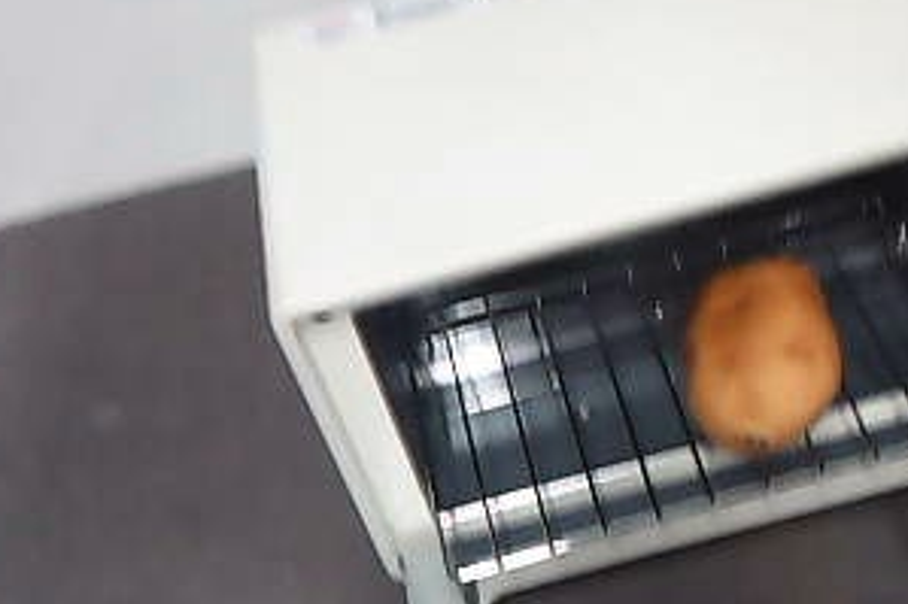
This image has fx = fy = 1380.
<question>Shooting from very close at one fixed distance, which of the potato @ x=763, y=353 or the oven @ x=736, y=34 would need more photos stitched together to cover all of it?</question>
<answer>the oven</answer>
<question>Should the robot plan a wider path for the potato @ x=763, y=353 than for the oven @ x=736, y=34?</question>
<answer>no</answer>
